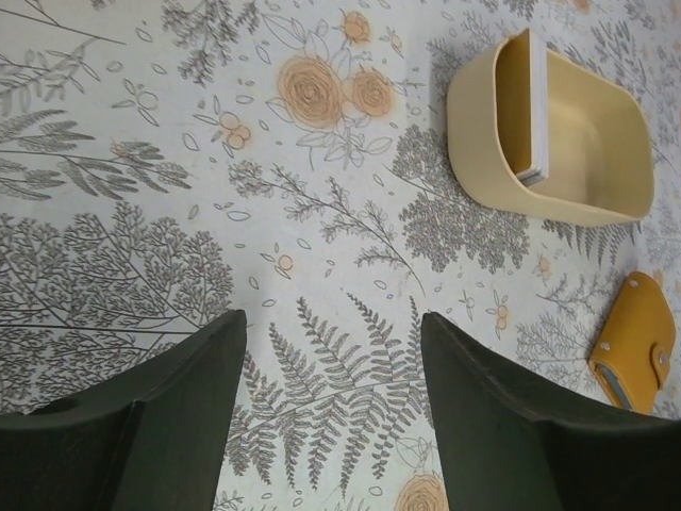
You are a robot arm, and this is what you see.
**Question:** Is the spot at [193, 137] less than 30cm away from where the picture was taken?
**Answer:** Yes

